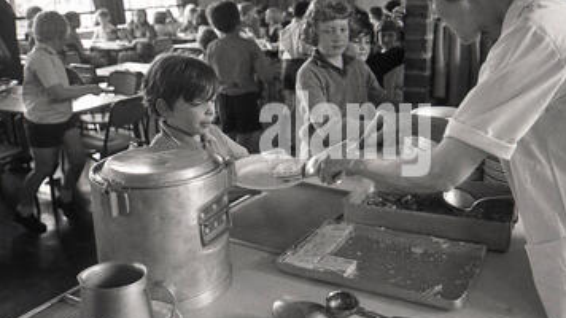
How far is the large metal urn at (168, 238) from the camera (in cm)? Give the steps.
Edges: (185, 148), (186, 309)
Real size: about 24.4 cm
Size in pixels = sqrt((186 - 185)^2 + (309 - 148)^2) = 161 px
Focal length: about 570 px
Depth = focal length * real size / size in pixels = 570 * 24.4 / 161 = 86.4 cm
